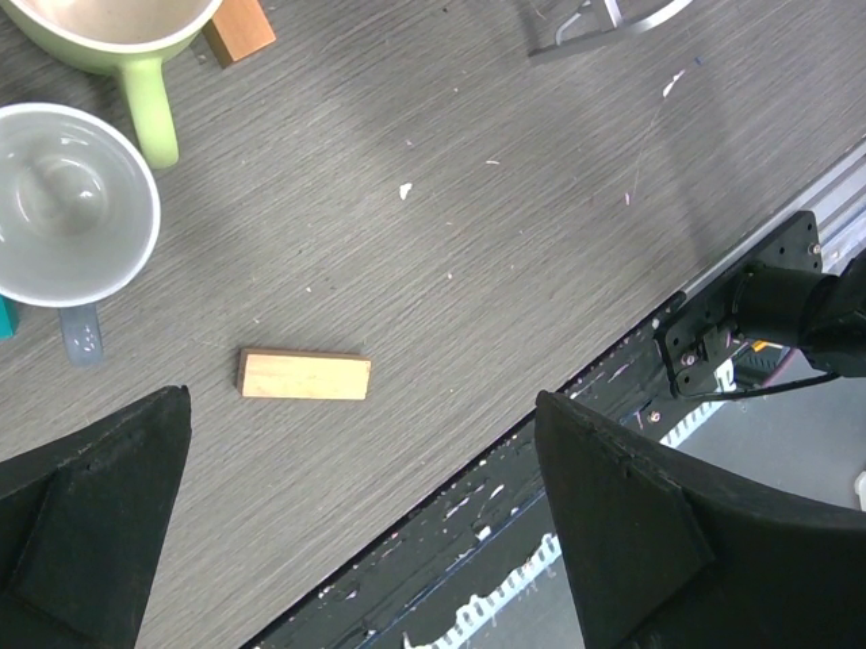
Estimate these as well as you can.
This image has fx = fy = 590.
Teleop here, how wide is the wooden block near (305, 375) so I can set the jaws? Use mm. About 27 millimeters.
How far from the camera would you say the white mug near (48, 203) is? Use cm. About 26.5 centimeters.
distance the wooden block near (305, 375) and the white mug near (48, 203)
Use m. About 0.153 meters.
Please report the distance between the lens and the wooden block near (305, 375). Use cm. About 33.1 centimeters.
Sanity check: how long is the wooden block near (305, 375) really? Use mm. About 77 millimeters.
